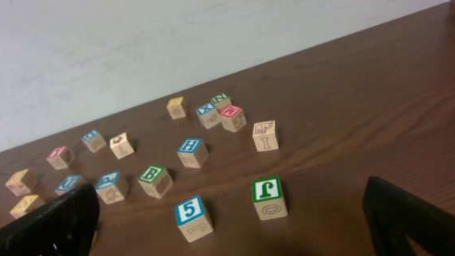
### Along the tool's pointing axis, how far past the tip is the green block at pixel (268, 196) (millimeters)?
130

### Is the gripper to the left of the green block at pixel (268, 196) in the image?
yep

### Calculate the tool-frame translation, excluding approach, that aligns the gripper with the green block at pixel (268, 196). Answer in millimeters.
right 42, then down 117

